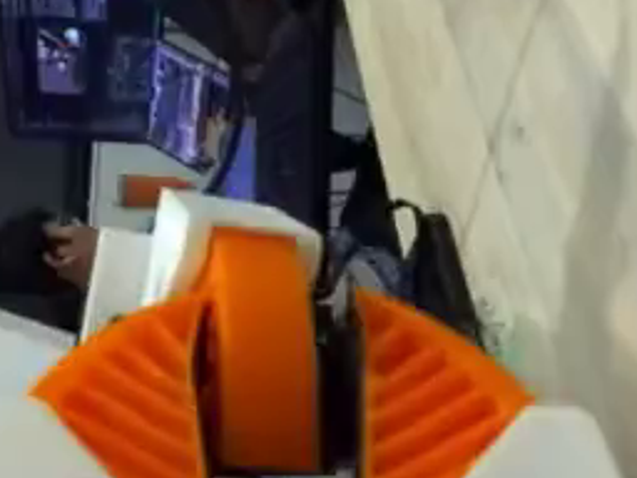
(1) Report the depth value at the spot at 371,399. Report lengths in m.
Solution: roughly 0.142 metres
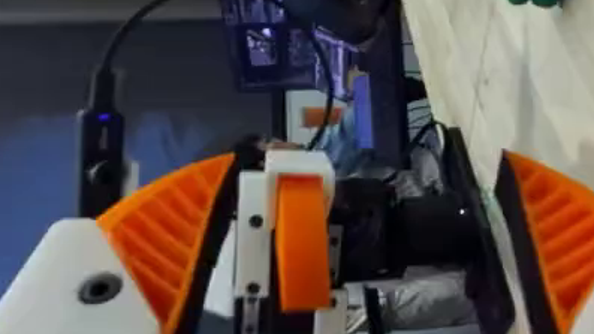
(2) Report the depth value at the spot at 479,129. Report lengths in m.
Solution: roughly 0.476 metres
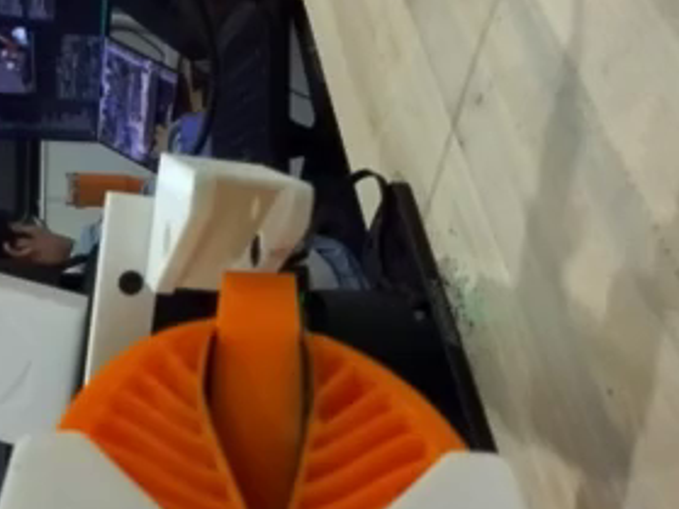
(3) Report the depth value at the spot at 23,388. Report lengths in m.
Solution: roughly 0.316 metres
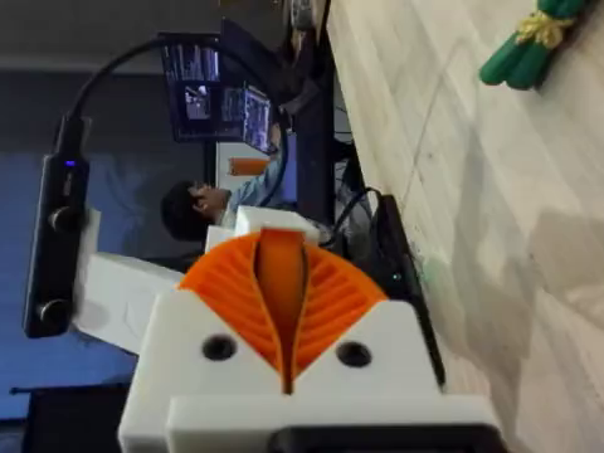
(4) Report the depth value at the spot at 117,178. Report lengths in m.
Solution: roughly 2.287 metres
